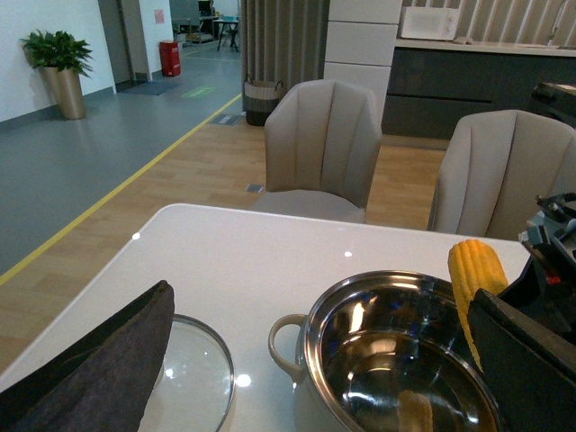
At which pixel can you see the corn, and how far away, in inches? 476,280, 11.1 in
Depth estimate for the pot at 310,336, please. approximately 14.5 in
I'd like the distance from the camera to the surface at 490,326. approximately 3.5 in
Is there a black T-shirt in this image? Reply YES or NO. NO
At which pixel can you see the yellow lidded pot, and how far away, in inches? not visible
